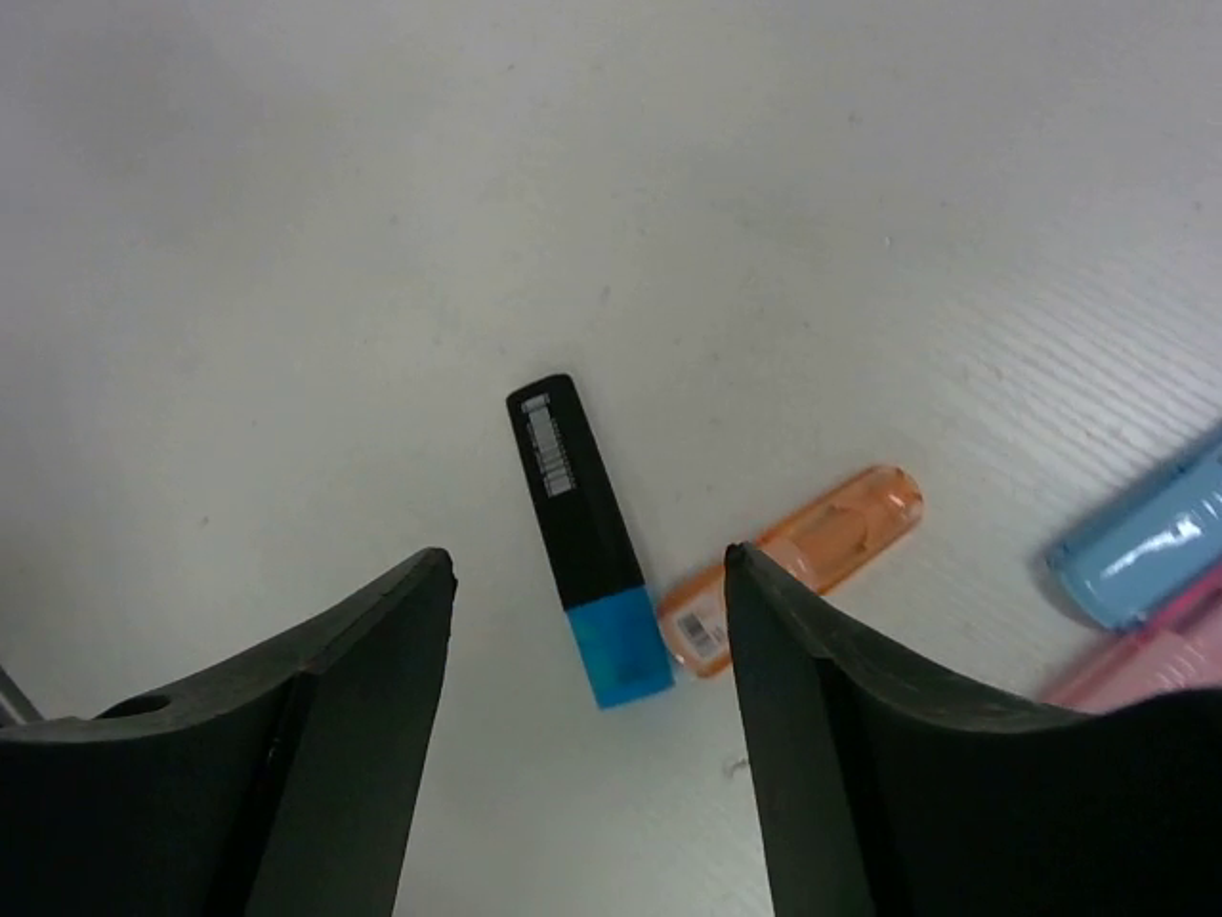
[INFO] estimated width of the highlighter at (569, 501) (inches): 1.0
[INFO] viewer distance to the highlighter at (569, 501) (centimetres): 23.6
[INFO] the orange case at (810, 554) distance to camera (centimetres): 21.2
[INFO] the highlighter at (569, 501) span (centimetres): 10.4
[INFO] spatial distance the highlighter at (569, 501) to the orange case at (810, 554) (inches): 2.9
